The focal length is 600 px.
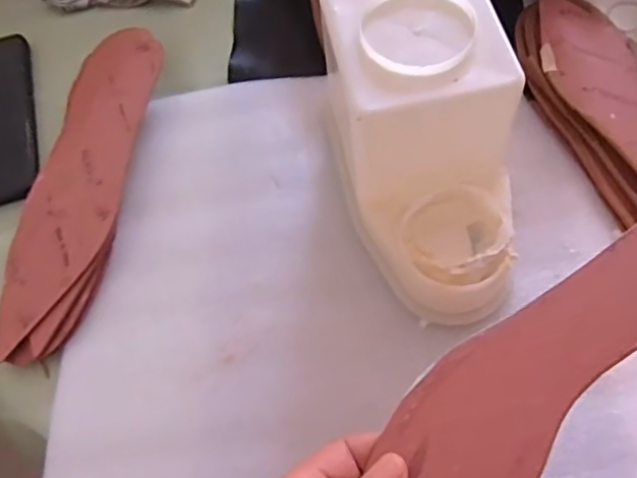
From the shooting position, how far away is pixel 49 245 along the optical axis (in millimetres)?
435

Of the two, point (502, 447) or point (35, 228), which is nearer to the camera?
point (502, 447)

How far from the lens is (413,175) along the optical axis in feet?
1.14

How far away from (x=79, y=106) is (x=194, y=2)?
5.91 inches

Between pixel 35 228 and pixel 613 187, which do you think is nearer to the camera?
pixel 613 187

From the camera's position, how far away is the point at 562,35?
45.1 centimetres

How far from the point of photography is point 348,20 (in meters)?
0.35

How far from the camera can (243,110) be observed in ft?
1.54

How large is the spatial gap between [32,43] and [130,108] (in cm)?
15.3

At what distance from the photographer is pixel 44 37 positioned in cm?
56.1

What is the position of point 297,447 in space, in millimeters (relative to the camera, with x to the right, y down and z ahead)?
(-12, 124, 350)

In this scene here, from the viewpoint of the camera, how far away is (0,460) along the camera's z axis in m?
0.60

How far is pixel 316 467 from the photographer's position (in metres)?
0.28

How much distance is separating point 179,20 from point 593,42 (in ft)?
1.15

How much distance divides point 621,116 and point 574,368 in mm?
238

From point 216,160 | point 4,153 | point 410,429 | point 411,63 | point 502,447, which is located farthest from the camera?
point 4,153

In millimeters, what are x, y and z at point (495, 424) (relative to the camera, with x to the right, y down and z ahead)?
(78, 82, 254)

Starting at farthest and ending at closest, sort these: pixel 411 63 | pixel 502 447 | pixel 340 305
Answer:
1. pixel 340 305
2. pixel 411 63
3. pixel 502 447

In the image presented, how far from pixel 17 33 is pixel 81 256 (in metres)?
0.26

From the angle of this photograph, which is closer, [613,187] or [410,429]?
[410,429]

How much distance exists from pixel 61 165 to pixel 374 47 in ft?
0.86

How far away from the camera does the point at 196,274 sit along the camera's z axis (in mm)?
406

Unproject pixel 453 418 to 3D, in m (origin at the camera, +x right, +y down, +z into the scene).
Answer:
(0.062, 0.082, 0.266)
